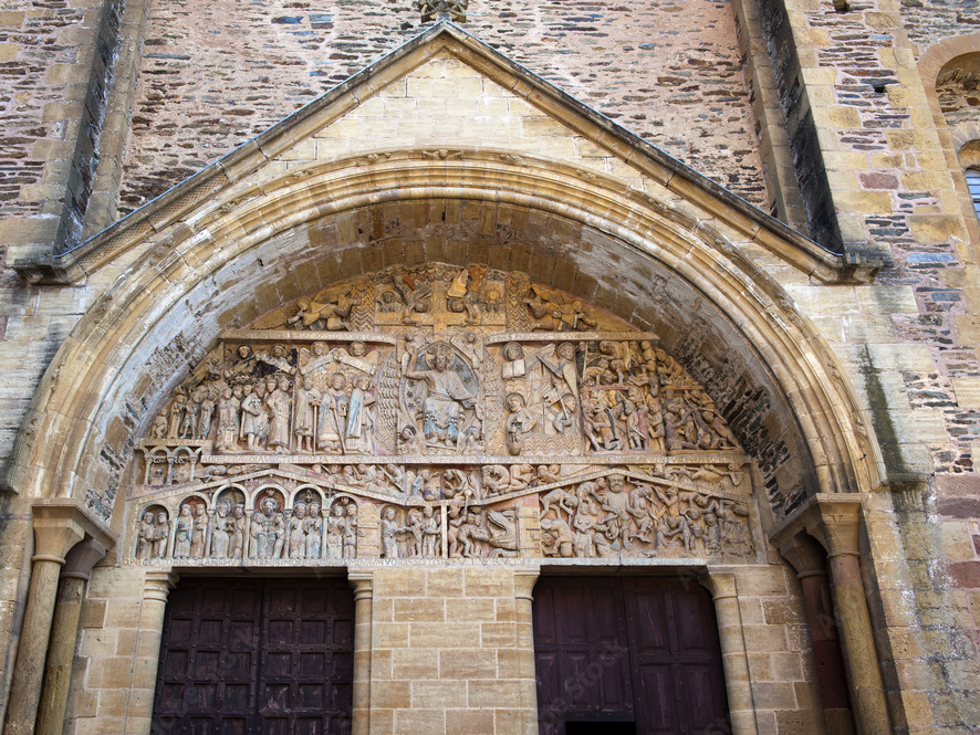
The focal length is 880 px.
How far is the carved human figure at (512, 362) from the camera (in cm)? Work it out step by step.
Edges: (514, 341), (514, 378)
Actual size ≈ 33.2 cm
Size in the image = 378 - 341 = 37 px
Distance from the camera = focal length * actual size / size in the image = 880 * 33.2 / 37 = 789.6 cm
